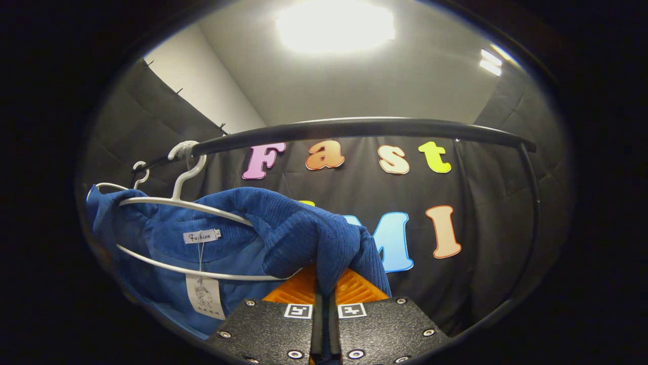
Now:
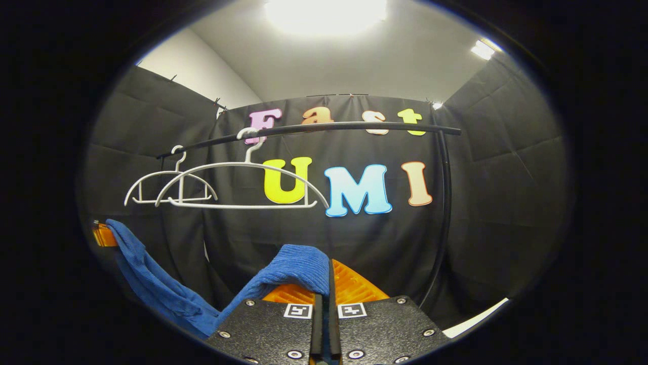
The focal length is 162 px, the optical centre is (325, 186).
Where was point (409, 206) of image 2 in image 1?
[433, 259]
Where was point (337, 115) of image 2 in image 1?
[349, 151]
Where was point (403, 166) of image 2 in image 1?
[427, 212]
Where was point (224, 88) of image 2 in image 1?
[232, 114]
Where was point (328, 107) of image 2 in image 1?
[339, 141]
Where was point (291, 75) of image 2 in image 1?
[303, 109]
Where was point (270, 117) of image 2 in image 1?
[272, 150]
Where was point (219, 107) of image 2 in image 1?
[224, 135]
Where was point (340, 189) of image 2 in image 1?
hidden
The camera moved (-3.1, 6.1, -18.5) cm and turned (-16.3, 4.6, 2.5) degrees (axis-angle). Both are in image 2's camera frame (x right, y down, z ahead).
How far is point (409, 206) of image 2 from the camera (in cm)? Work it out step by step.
Same point in image 1: (433, 259)
Lens distortion: too large to triangulate
Estimated depth: about 83.8 cm
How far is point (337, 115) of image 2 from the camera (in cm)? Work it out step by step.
Same point in image 1: (349, 151)
Lens distortion: too large to triangulate
Estimated depth: about 102.7 cm
